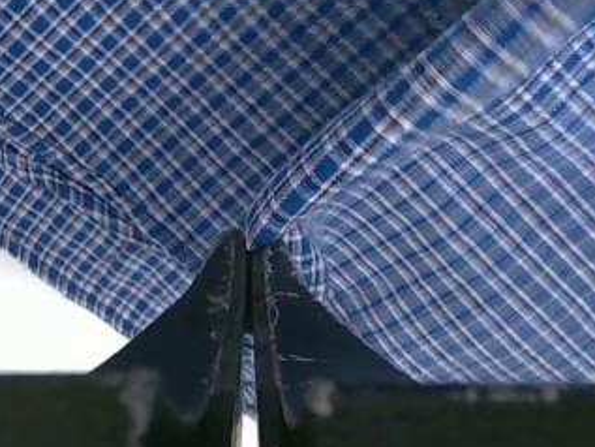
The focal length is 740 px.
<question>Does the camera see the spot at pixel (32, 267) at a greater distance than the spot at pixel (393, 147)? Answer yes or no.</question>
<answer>Yes</answer>
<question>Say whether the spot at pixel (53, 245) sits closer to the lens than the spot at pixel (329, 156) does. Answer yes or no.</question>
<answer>No</answer>
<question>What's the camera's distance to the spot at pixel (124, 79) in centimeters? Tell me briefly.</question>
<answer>About 18.3 cm from the camera.</answer>
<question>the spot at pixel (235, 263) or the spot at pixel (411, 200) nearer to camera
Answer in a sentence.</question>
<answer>Pretty sure it's the spot at pixel (235, 263).</answer>
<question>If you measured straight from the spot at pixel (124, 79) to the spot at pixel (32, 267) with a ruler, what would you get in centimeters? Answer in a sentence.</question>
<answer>That's roughly 6.3 cm.</answer>
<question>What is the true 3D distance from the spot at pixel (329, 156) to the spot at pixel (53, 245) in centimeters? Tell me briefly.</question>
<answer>About 9.4 cm, straight-line.</answer>
